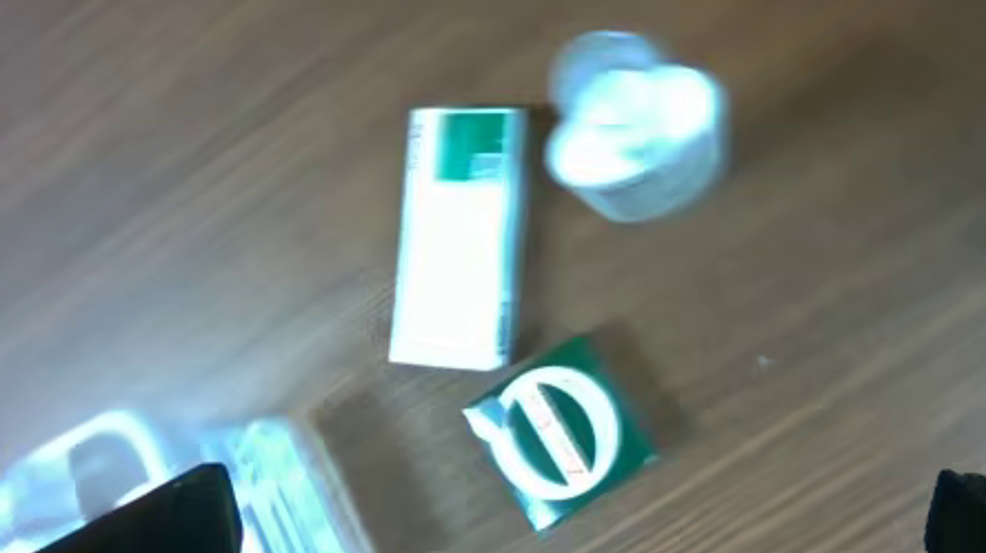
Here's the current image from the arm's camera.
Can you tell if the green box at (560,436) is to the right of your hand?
no
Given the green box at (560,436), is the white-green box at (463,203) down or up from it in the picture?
up
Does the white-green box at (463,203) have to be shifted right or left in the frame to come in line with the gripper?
right
